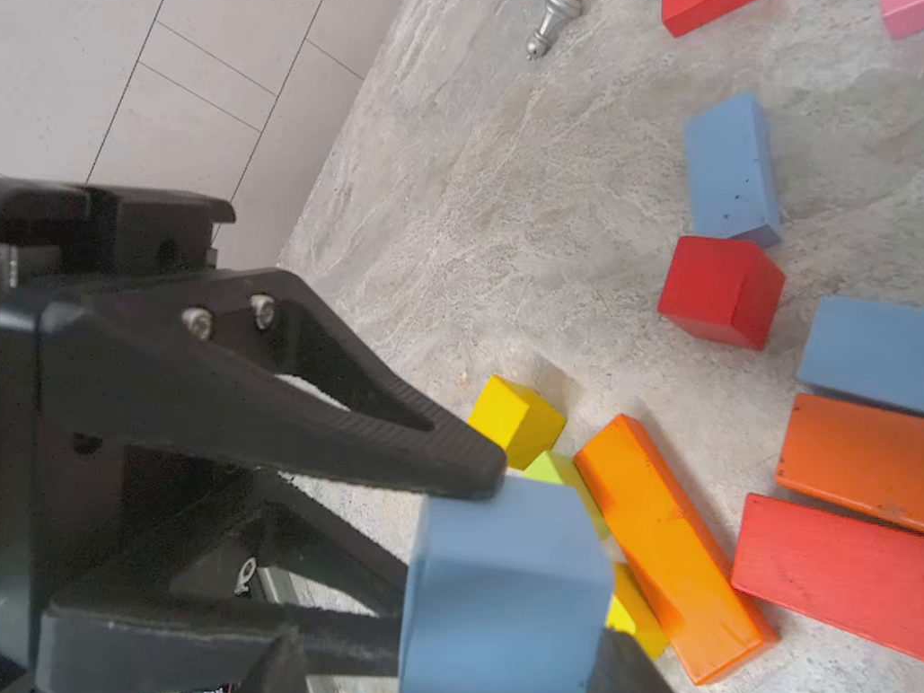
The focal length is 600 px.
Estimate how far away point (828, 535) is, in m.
0.186
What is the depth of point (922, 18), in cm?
21.6
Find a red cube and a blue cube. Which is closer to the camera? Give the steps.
Red cube: pixel (724, 278), depth: about 21.9 cm
Blue cube: pixel (508, 589), depth: about 9.4 cm
Depths: 9.4 < 21.9
Closer to the camera: blue cube
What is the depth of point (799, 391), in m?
0.217
